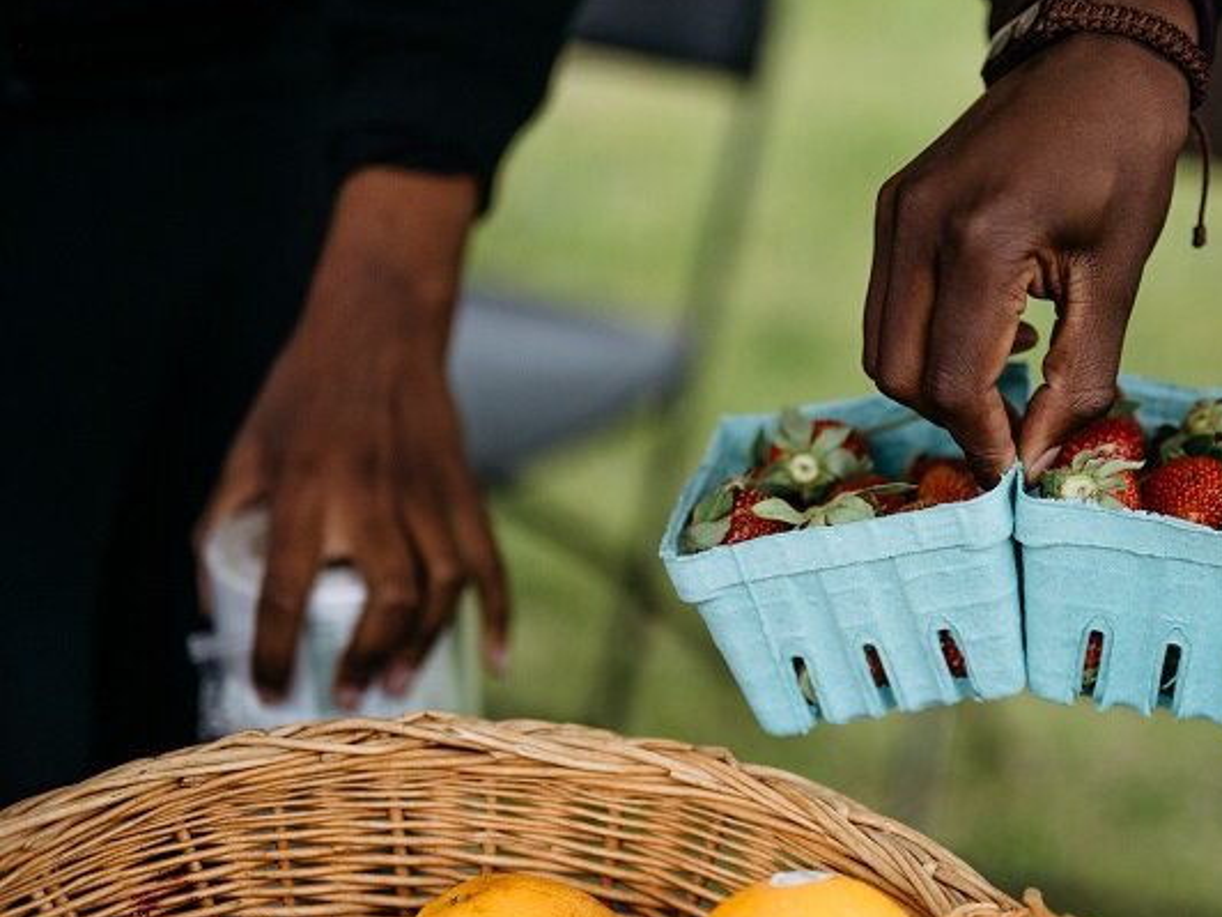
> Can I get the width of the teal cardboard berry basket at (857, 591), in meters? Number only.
0.109
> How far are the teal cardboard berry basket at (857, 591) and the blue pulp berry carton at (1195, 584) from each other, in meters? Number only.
0.099
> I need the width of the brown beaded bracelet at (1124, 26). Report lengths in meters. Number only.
0.065
